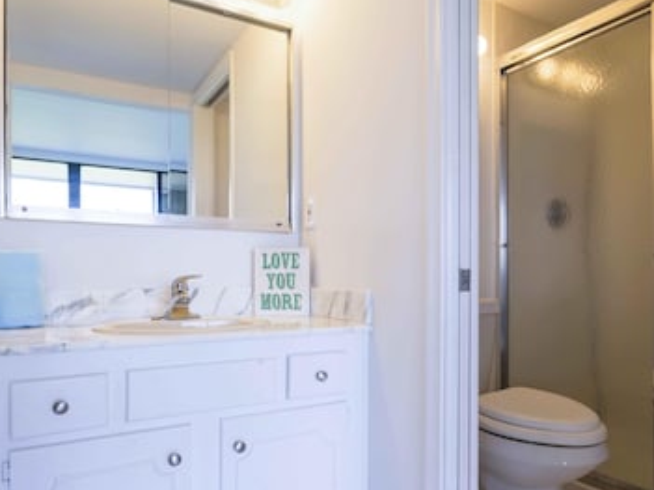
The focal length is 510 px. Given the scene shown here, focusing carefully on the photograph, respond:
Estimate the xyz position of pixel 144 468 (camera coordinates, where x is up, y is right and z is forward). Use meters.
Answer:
(-0.56, -0.45, 1.30)

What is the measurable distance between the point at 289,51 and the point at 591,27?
1246 millimetres

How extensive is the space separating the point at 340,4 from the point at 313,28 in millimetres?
191

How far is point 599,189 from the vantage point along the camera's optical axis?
211 cm

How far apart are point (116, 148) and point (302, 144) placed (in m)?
0.65

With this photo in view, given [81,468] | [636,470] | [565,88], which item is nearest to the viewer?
[81,468]

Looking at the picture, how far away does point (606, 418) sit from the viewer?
2.02 meters

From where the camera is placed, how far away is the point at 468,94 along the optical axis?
4.32 ft

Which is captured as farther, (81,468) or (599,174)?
(599,174)

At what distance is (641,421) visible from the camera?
186cm

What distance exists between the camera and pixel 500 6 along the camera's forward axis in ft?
8.03

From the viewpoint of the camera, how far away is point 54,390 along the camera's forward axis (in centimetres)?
123

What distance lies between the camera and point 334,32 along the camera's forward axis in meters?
1.84

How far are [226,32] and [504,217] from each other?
4.68 feet

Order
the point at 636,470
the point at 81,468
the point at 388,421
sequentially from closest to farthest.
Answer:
the point at 81,468
the point at 388,421
the point at 636,470

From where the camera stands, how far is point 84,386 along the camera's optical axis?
4.10ft

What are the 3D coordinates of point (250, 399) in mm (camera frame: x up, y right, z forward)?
(-432, -204, 1417)

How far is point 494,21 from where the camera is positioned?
95.9 inches

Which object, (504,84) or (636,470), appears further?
(504,84)

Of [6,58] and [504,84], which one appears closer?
[6,58]

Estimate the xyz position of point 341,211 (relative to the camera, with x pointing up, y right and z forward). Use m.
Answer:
(0.11, 0.06, 1.76)

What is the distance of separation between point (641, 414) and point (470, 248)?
1.26 metres

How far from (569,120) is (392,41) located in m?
1.15
